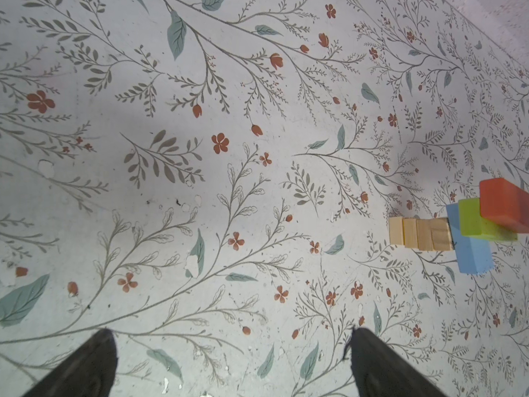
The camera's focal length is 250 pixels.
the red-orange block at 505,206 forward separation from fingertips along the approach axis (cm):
10.7
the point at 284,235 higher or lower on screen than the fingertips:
higher
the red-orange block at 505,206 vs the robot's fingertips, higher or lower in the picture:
higher
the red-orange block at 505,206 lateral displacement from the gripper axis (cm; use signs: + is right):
21.0
